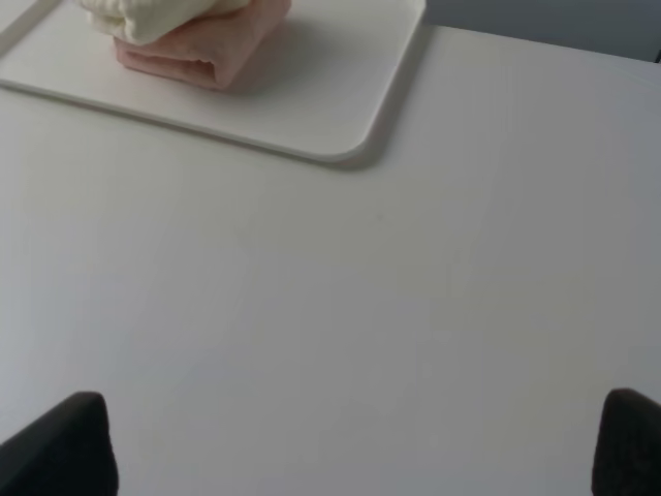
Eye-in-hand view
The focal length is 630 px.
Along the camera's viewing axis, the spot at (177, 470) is fourteen inches out.
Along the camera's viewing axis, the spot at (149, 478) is fourteen inches out.
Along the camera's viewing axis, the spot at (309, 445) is fourteen inches out.
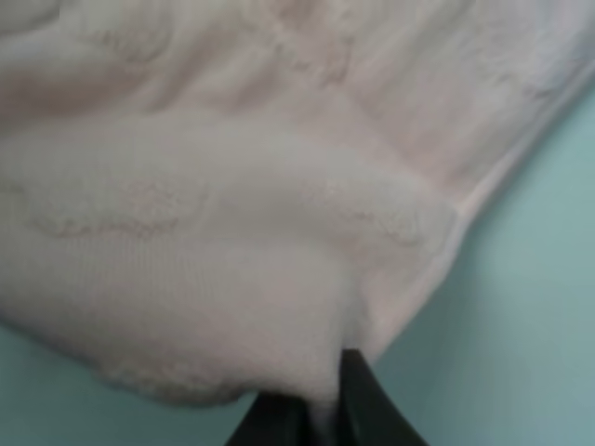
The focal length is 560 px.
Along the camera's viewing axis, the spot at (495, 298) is eight inches out.
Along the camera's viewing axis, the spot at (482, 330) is eight inches out.
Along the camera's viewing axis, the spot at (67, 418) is seven inches out.
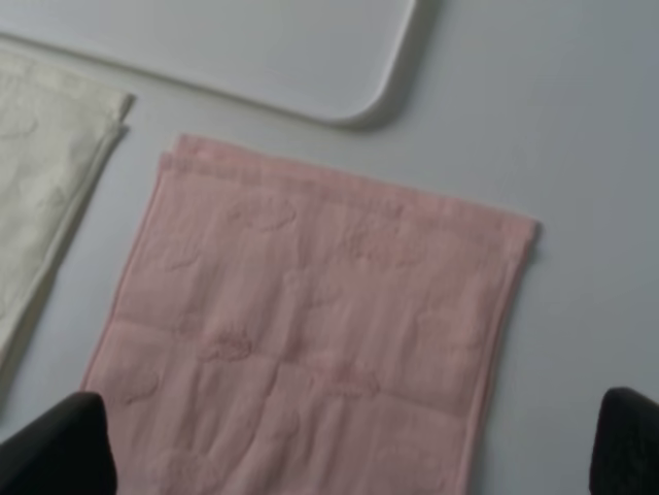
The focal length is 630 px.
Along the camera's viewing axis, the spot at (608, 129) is sixteen inches out.
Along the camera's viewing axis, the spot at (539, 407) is fifteen inches out.
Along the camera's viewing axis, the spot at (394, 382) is fifteen inches out.
